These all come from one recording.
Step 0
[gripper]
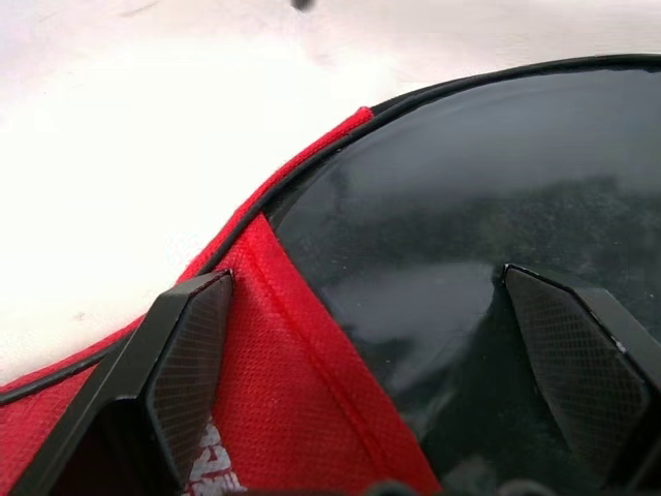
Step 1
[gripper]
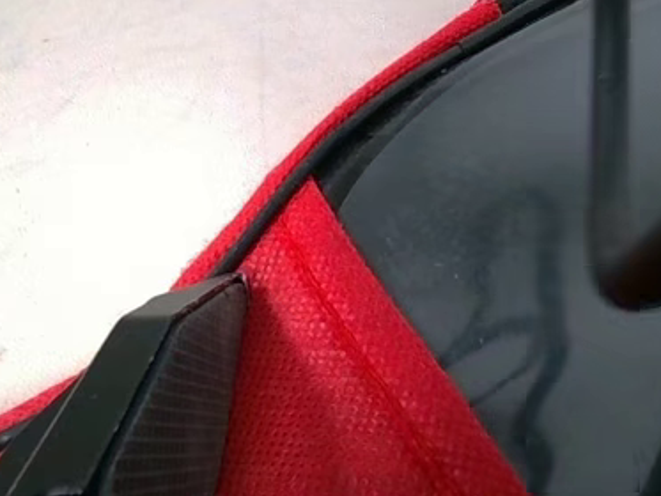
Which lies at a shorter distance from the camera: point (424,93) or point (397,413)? point (397,413)
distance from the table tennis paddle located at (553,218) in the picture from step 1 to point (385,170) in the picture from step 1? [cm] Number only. 2.7
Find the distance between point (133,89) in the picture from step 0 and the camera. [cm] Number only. 13.9
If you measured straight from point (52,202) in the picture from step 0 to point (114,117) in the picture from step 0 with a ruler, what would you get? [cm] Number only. 3.5
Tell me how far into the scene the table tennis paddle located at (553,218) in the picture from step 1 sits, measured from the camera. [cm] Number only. 10.4
